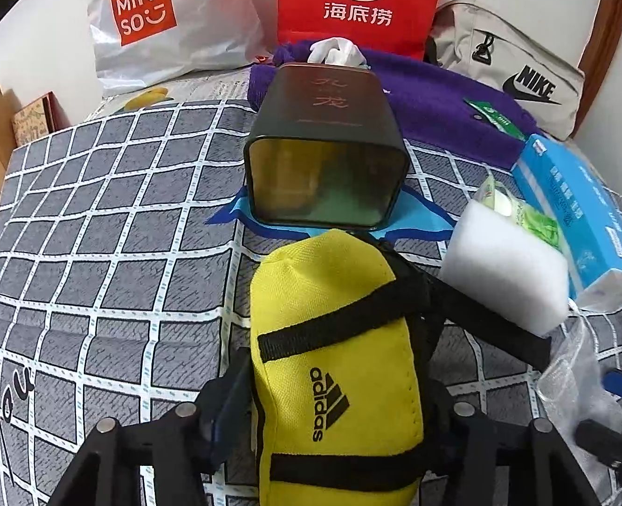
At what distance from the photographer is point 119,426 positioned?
0.192 ft

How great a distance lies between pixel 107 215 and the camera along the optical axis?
0.17 m

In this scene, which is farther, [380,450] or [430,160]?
[430,160]

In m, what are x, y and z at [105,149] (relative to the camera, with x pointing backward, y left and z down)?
(-0.204, 0.191, -0.101)

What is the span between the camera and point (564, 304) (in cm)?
11.1

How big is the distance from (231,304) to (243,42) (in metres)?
0.37

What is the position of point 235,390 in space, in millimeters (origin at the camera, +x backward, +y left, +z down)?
(-83, 25, 44)

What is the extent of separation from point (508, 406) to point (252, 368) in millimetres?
132

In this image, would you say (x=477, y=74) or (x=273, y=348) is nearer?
(x=273, y=348)

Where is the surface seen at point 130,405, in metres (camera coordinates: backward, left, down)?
(-0.099, 0.085, 0.068)

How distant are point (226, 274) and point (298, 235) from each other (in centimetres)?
5.0

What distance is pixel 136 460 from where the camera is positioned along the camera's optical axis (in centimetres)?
5.5

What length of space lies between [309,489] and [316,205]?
0.14 metres

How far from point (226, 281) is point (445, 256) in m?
0.12

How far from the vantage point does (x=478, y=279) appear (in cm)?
13.2

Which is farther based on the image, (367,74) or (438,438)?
(367,74)

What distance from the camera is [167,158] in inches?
7.85

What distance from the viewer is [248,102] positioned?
21.9 centimetres

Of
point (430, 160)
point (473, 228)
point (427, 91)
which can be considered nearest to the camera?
point (473, 228)

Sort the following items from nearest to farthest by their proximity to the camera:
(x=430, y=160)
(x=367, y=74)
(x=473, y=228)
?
(x=473, y=228)
(x=367, y=74)
(x=430, y=160)

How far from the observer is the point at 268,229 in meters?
0.17

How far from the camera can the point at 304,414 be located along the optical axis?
80 millimetres

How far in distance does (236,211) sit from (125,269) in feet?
0.25
